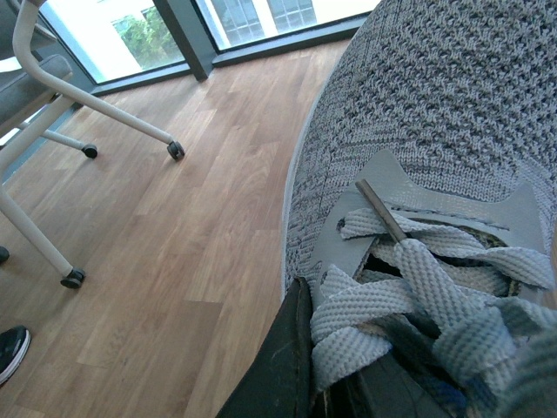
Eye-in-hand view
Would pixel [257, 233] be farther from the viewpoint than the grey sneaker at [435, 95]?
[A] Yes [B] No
[A] Yes
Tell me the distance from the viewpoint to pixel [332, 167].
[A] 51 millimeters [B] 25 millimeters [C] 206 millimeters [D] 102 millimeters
[D] 102 millimeters
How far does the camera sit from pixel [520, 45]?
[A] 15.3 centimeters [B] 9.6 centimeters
[B] 9.6 centimeters
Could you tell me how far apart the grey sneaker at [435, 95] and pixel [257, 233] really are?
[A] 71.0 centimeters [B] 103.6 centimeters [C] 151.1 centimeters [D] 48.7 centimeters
[A] 71.0 centimeters
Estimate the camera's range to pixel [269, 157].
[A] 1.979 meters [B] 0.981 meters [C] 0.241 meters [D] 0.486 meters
[B] 0.981 meters
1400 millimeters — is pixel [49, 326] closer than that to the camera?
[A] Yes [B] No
[A] Yes
